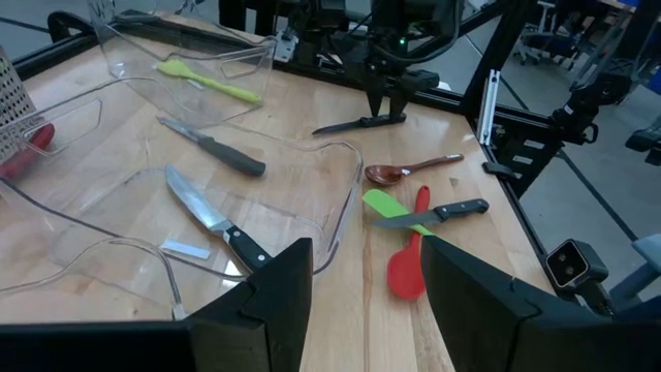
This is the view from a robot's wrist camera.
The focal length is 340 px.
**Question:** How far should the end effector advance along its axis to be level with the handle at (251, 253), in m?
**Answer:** ~0.163m

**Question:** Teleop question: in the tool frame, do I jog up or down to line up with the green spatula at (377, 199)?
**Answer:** down

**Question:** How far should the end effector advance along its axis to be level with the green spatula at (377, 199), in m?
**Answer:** ~0.263m

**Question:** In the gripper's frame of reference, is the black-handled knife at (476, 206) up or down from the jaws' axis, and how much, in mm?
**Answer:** down: 113mm

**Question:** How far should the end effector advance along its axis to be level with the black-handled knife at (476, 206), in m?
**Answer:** ~0.305m

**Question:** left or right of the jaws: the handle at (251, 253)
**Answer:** left

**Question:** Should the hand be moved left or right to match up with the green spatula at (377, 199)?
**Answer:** right

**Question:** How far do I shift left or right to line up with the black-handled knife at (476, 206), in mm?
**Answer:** right: 176mm

